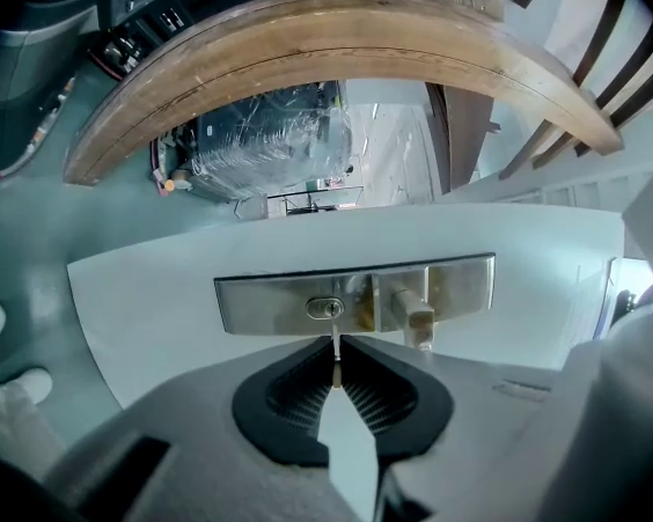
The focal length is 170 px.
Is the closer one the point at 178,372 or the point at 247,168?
the point at 178,372

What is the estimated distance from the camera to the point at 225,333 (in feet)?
0.60

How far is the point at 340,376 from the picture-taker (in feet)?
0.34

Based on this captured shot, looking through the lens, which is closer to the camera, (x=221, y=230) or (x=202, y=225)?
(x=221, y=230)

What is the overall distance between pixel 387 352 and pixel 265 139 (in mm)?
884

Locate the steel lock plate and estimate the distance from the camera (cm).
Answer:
(268, 303), 16.6 cm

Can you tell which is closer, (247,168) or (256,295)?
(256,295)

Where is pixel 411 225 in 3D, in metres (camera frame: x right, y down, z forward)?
(0.081, -0.034, 0.155)

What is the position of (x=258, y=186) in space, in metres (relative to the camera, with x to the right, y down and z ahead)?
(-0.455, -0.496, 1.071)

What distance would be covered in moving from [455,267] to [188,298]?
0.997ft

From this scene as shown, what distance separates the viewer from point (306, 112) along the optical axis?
59.1 centimetres

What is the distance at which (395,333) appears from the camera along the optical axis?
0.520 feet

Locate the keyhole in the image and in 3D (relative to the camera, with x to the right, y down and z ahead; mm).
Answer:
(330, 308), at (4, 44, 160)

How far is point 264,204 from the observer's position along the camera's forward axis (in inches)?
85.71

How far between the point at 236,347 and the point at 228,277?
88 millimetres

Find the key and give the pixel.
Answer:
[337, 351]

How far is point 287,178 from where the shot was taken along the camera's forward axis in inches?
39.14

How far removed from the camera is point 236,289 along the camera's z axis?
0.17m

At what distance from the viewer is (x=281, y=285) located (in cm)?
16.3

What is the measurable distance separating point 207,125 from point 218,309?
953 mm
